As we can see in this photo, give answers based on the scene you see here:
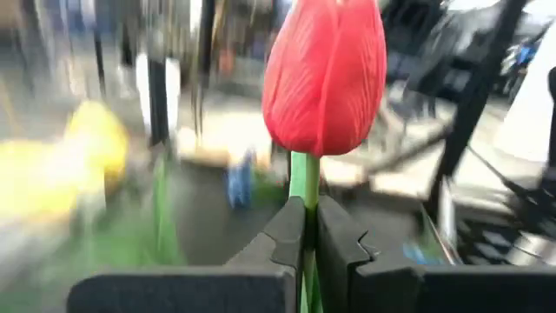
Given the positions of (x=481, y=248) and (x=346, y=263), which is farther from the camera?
(x=481, y=248)

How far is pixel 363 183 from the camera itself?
2.521 feet

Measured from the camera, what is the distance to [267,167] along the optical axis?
33.26 inches

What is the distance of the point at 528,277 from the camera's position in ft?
0.114

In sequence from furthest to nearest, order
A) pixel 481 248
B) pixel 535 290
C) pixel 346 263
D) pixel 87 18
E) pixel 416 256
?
pixel 87 18 → pixel 481 248 → pixel 416 256 → pixel 346 263 → pixel 535 290

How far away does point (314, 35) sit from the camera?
8.0 centimetres

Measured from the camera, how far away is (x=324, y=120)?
0.278 ft

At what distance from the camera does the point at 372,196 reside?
781 millimetres

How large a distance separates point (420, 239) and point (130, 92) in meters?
4.370

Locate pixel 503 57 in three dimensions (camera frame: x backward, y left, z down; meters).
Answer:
(-0.551, -0.441, -0.201)

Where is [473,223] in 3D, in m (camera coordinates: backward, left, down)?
(-0.729, -0.504, 0.169)

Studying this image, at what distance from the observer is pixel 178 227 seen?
22.99 inches

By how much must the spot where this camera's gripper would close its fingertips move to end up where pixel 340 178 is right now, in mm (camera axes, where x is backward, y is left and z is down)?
(-725, -166, 38)

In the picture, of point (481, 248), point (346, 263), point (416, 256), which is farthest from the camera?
point (481, 248)

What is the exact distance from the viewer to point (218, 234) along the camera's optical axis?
58.0 centimetres

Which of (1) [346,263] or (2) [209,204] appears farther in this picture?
(2) [209,204]

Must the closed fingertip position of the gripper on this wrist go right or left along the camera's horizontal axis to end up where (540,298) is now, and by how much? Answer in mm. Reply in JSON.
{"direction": "right", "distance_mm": 23}

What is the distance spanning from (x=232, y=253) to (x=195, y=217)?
13.8 cm

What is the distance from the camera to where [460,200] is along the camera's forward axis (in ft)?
2.670

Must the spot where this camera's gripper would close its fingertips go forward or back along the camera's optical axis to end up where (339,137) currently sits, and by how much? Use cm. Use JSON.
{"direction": "back", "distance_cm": 2.2}

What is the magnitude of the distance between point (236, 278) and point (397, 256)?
4.3 cm

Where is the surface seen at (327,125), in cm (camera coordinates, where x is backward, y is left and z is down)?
(-8.5, -1.4, -1.0)

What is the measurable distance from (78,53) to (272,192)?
4.344 m

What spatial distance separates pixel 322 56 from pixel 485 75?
25.32 inches

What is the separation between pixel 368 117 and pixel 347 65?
18mm

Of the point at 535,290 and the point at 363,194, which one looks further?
the point at 363,194

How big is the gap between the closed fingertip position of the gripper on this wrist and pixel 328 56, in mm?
57
